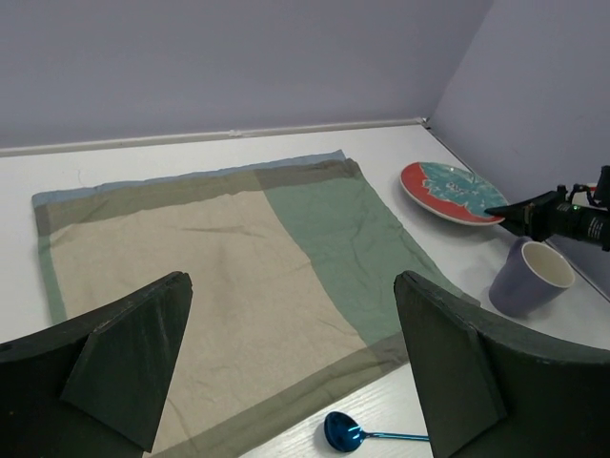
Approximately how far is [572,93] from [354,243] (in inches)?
20.69

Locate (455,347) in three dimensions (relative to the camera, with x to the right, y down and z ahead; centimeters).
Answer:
(3.6, 2.8, 9.1)

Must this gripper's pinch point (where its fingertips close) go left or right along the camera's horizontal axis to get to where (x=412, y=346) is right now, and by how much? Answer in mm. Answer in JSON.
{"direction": "right", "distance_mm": 42}

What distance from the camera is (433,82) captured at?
0.91 m

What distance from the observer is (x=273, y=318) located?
47.0 centimetres

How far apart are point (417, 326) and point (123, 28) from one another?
1.979 ft

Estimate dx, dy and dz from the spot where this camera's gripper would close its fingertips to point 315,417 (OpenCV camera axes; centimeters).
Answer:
(1.4, 18.4, 25.8)

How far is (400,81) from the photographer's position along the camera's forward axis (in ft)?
2.81

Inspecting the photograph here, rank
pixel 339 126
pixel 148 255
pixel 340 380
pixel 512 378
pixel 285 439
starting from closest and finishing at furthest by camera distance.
pixel 512 378, pixel 285 439, pixel 340 380, pixel 148 255, pixel 339 126

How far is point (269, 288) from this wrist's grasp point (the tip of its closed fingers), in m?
0.36

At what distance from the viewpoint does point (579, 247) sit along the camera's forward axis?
0.73 m

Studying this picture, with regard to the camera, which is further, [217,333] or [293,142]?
[293,142]

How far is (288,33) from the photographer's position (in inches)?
25.55

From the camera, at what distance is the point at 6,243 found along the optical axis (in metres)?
0.46

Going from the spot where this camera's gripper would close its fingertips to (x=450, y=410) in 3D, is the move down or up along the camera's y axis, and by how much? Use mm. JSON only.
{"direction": "down", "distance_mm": 29}

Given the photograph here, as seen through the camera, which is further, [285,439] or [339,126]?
[339,126]

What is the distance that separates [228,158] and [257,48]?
19.7 cm

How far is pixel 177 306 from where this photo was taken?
0.14 meters

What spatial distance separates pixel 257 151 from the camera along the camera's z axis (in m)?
0.71

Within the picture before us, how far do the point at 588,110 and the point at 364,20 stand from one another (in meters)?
0.45

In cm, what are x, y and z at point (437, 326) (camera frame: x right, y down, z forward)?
(3.6, 2.6, 10.3)

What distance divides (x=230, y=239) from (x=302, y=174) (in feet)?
0.70

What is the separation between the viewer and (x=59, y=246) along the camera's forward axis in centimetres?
46.5

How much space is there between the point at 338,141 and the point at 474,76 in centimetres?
37.3

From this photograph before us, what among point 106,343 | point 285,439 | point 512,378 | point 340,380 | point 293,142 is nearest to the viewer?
point 512,378

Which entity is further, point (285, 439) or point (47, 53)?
point (47, 53)

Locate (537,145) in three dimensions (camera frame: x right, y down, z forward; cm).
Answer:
(48.2, -18.7, 77.6)
